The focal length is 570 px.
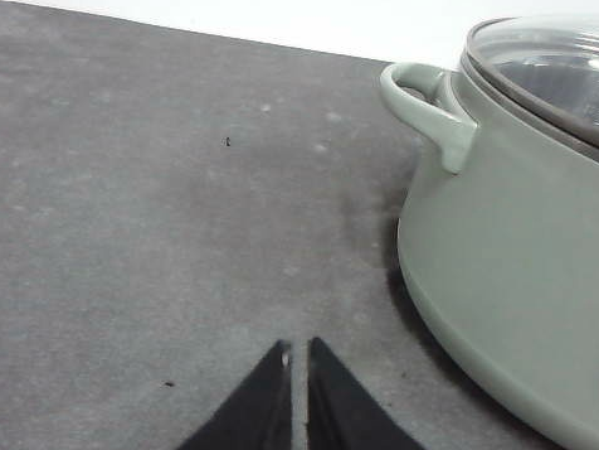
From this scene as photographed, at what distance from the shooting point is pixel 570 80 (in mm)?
352

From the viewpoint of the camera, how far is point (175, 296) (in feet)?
1.007

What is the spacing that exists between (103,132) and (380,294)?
256 mm

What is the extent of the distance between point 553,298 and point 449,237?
0.055 m

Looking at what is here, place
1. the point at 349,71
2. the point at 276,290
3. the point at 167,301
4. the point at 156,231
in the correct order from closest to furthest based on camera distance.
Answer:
1. the point at 167,301
2. the point at 276,290
3. the point at 156,231
4. the point at 349,71

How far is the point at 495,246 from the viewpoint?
234 millimetres

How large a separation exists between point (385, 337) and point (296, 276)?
6.4 centimetres

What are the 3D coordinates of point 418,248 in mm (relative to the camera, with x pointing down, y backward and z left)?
(12, -289, -60)

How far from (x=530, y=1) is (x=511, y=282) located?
1.942 feet

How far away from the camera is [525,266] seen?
22.3 centimetres

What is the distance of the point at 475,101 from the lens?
0.244 m

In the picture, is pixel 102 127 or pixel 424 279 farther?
pixel 102 127

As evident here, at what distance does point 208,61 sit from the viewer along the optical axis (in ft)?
2.059

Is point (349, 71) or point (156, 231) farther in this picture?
point (349, 71)

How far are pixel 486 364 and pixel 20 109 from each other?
1.311 feet

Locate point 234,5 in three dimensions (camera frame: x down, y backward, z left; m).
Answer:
(-0.266, -0.693, 0.079)

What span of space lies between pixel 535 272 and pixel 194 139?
0.314m

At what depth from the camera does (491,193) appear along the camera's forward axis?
0.234 metres

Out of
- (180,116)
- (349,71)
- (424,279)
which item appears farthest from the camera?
(349,71)

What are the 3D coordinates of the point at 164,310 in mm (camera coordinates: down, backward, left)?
(44, -297, 70)

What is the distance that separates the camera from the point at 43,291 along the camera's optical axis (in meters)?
0.296

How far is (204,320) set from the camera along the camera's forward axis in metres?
0.295

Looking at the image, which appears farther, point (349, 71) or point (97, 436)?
point (349, 71)
